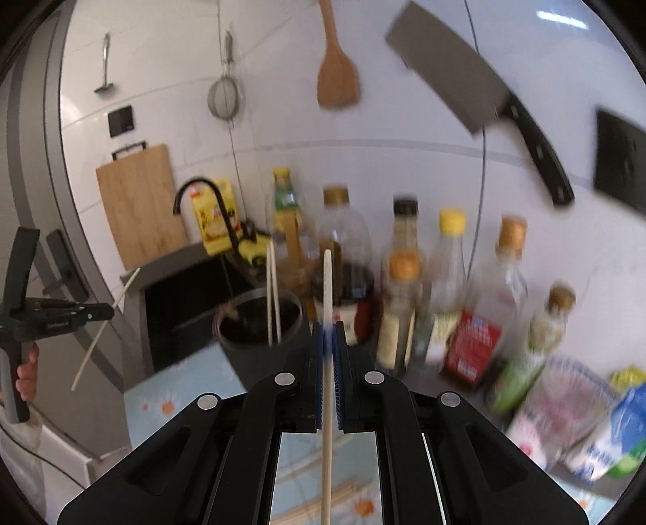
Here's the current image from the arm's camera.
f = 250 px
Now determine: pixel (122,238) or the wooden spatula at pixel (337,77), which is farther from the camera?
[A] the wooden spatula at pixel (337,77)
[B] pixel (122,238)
B
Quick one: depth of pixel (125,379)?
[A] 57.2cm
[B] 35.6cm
B
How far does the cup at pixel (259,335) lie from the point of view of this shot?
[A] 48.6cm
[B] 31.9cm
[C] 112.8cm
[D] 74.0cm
B
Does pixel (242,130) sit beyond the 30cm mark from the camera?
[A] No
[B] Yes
B
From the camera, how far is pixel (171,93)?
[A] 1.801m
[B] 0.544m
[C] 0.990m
B
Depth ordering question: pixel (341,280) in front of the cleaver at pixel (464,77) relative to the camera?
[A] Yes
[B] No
B
